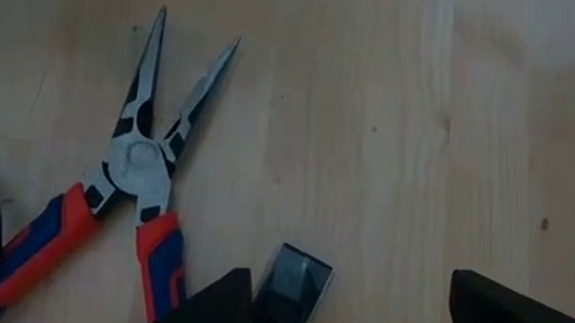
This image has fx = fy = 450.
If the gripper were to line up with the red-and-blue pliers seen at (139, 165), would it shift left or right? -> left
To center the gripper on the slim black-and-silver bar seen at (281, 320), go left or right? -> left
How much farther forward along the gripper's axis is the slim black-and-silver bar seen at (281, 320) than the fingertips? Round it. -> 5 cm
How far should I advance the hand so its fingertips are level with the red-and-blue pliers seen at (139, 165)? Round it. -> 7 cm
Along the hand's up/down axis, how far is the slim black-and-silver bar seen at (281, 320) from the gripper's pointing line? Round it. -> down: 4 cm
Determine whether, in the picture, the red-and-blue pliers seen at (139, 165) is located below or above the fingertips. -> above
